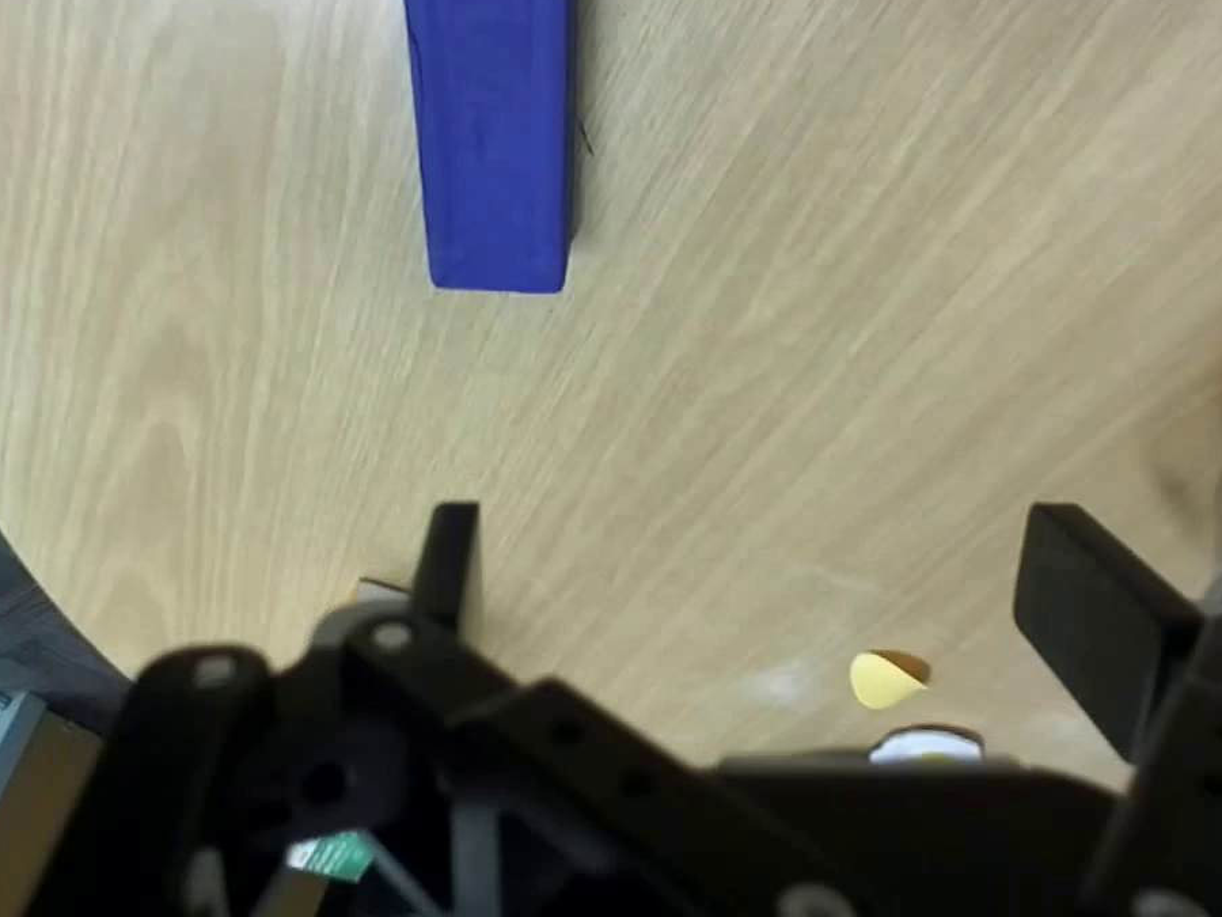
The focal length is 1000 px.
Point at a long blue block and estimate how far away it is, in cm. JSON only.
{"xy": [497, 117], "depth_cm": 32.7}
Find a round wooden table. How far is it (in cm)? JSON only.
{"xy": [159, 280], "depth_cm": 40.3}
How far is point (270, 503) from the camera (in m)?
0.494
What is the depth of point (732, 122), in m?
0.350
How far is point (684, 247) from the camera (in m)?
0.386
